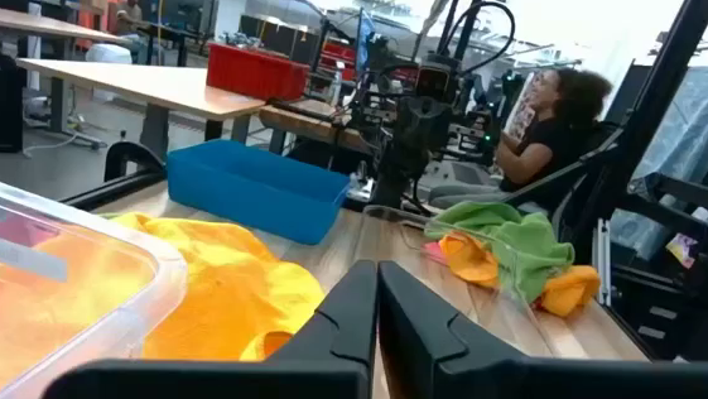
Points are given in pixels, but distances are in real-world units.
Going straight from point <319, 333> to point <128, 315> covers ten centimetres.
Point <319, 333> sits seven centimetres from the camera.
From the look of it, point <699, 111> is two hundred ninety-four centimetres from the camera.
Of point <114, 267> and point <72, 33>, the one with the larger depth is point <72, 33>.
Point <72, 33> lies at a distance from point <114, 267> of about three hundred thirty-nine centimetres.
